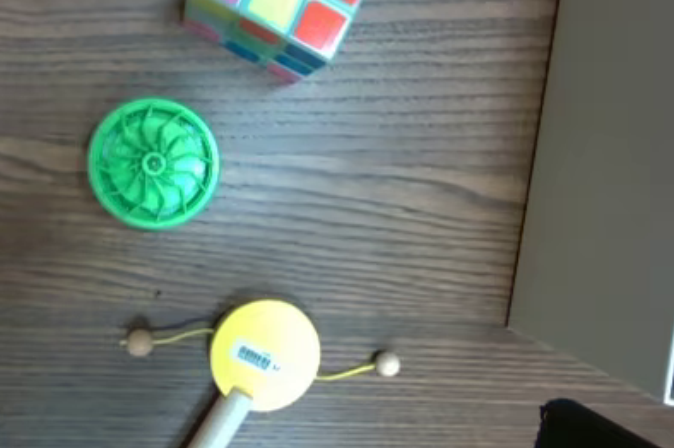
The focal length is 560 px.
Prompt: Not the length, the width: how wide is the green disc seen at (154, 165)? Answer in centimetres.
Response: 5.2

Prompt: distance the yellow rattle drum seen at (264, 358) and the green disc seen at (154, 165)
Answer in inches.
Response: 3.8

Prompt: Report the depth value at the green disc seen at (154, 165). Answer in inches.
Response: 8.5

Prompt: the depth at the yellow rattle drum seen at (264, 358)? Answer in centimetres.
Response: 24.7

